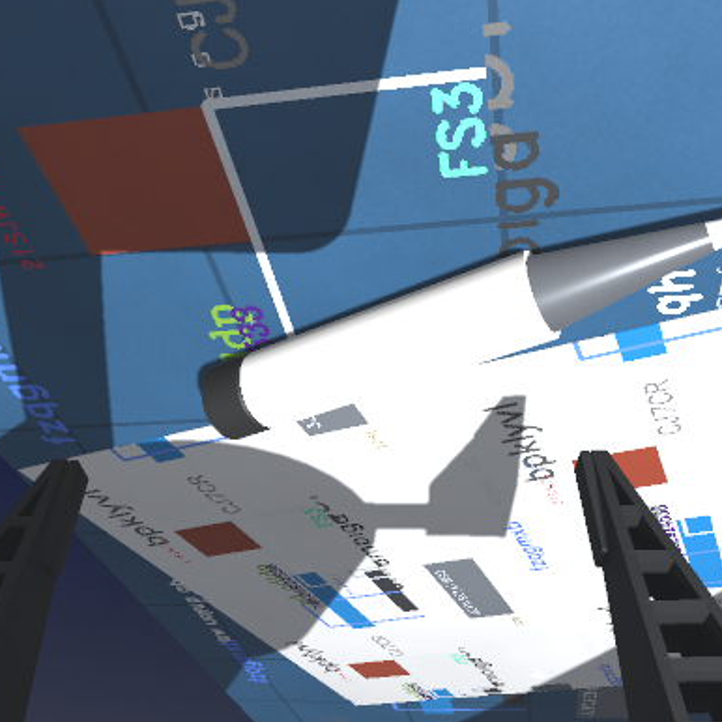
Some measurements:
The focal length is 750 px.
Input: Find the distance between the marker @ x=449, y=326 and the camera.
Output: roughly 5.1 inches
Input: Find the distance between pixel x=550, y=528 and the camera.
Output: roughly 8.3 inches
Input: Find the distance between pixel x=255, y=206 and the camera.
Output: roughly 5.1 inches
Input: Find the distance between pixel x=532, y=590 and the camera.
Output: roughly 9.5 inches
